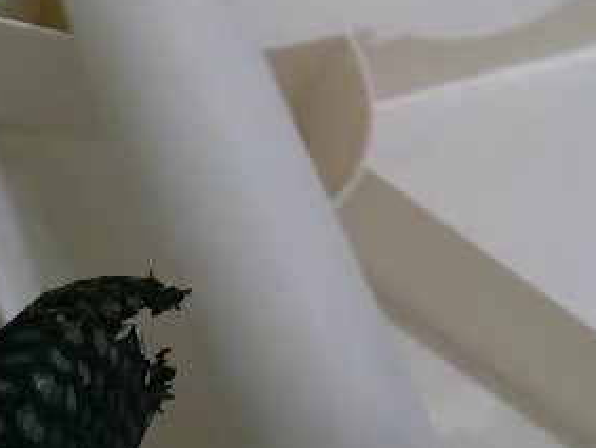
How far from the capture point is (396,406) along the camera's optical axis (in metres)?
0.112

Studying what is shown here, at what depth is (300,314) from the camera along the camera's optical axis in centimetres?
11.4

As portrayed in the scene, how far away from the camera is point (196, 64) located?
128mm

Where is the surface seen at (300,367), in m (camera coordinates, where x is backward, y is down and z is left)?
(-0.111, 0.019, 0.000)

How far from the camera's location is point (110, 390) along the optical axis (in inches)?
3.33

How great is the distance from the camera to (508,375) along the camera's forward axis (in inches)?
6.67

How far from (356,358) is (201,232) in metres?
0.028

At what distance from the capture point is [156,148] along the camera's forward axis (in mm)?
125

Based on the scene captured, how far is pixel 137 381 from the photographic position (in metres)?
0.093

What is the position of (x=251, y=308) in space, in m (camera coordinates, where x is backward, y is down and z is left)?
(-0.115, 0.011, 0.006)

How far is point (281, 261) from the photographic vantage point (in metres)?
0.118

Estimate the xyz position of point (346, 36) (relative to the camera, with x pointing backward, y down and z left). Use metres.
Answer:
(-0.159, -0.034, -0.009)

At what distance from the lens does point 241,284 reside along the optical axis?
0.116m
